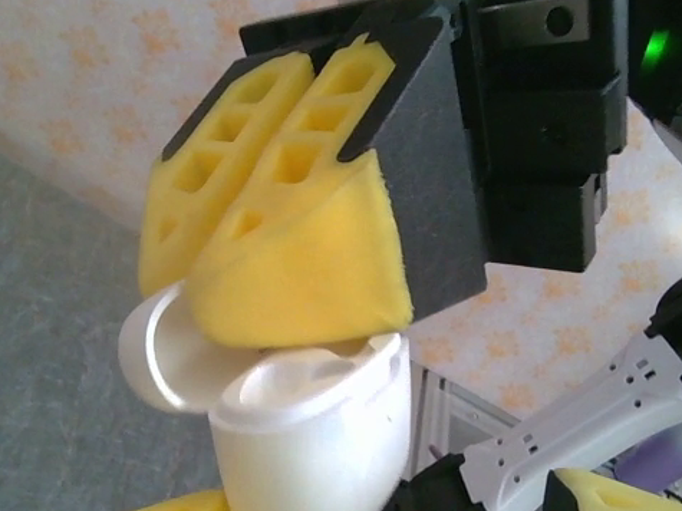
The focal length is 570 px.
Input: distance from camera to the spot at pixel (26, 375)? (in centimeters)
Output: About 51.2 centimeters from the camera.
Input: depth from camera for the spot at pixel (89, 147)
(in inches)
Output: The depth is 29.7 inches.
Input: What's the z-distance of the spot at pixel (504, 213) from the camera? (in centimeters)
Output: Depth: 14.0 centimeters.
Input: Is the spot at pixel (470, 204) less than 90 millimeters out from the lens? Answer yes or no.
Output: No
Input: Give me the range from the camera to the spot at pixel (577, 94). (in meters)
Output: About 0.120 meters from the camera.
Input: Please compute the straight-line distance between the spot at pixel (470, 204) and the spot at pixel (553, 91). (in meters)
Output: They're about 0.032 meters apart.
